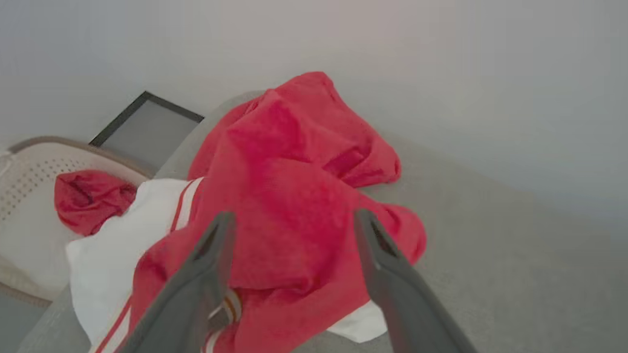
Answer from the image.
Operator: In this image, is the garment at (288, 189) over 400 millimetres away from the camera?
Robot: no
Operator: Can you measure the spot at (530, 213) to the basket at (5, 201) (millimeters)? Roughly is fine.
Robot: about 826 millimetres
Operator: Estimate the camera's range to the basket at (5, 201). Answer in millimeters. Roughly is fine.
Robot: about 479 millimetres
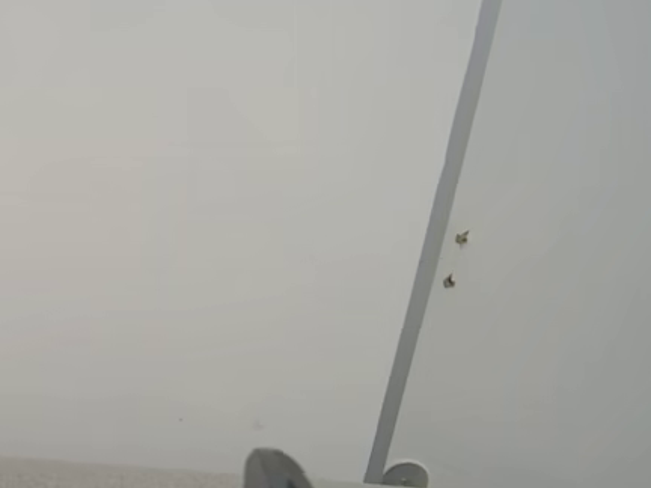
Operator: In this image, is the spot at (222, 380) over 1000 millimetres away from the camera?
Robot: no
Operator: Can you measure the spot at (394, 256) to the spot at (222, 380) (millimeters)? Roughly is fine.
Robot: about 161 millimetres
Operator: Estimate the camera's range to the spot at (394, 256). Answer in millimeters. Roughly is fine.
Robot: about 614 millimetres
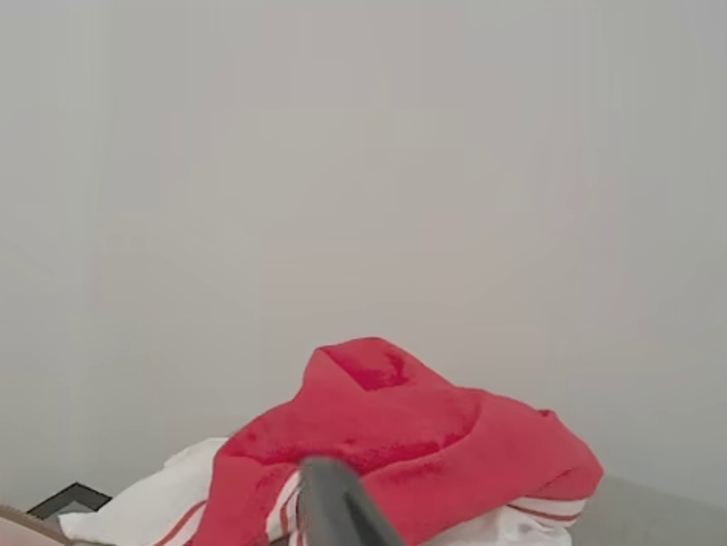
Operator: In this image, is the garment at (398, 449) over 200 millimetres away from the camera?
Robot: yes
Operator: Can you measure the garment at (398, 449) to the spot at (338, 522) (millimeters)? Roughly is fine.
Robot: about 314 millimetres
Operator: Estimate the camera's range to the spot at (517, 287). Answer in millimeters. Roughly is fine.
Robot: about 751 millimetres
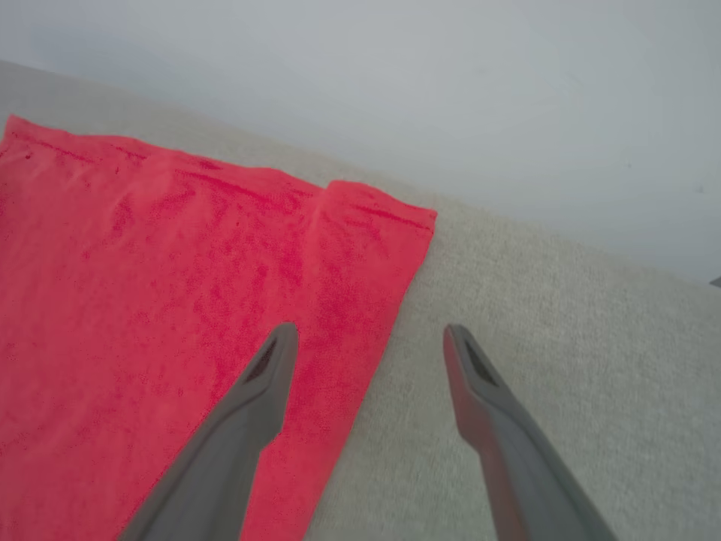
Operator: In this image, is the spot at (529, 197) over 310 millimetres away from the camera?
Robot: yes
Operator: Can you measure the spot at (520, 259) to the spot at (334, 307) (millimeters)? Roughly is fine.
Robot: about 126 millimetres
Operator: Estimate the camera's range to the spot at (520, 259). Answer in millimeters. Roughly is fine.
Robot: about 242 millimetres
